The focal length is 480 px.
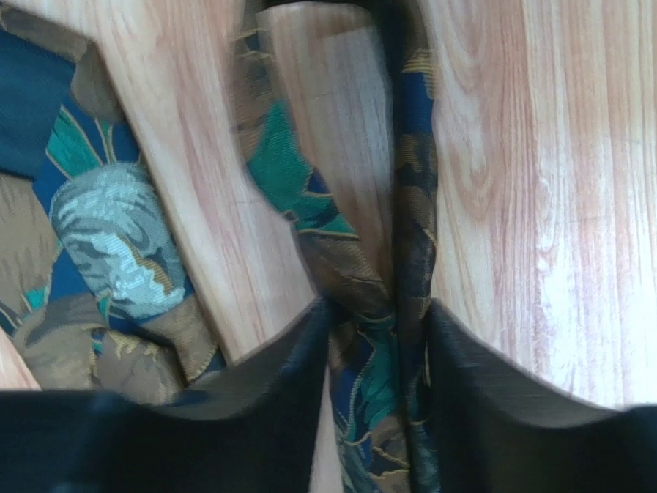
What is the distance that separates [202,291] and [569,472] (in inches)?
5.50

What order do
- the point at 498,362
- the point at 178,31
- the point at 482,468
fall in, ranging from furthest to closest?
the point at 178,31, the point at 498,362, the point at 482,468

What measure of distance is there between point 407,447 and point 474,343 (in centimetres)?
5.0

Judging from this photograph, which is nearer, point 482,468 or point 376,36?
point 482,468

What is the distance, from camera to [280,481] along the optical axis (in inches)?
3.06

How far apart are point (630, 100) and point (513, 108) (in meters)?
0.033

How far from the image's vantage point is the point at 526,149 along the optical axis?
136mm

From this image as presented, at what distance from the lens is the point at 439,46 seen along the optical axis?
137 millimetres

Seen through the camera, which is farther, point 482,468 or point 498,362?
point 498,362

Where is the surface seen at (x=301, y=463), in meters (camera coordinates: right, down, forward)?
(-0.005, 0.044, 0.096)

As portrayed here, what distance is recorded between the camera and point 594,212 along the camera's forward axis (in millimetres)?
134

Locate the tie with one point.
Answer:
(396, 223)

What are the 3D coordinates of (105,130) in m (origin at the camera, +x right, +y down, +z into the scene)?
(-0.070, -0.037, 0.160)

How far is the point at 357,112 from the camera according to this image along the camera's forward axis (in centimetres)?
14.6

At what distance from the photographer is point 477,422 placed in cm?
6.8

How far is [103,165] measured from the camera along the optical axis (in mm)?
161

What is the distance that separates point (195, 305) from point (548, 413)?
128 millimetres

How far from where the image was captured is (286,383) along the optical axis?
84 millimetres
